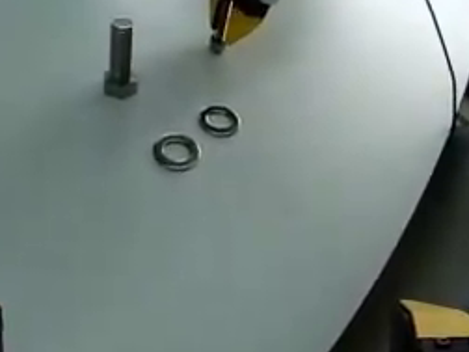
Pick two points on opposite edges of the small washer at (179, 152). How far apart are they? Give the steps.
Actual span ≈ 3.6 cm
Endpoints: (153, 152), (200, 152)
Apparent span = 200 − 153 = 47 px
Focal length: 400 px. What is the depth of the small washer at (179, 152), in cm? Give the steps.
Distance = focal length × actual span / apparent span = 400 × 3.6 / 47 = 30.6 cm
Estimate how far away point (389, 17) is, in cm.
59.2
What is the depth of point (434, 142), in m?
0.361
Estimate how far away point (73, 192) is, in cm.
26.1
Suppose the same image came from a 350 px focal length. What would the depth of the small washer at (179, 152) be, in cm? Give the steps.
Distance = focal length × actual span / apparent span = 350 × 3.6 / 47 = 26.8 cm
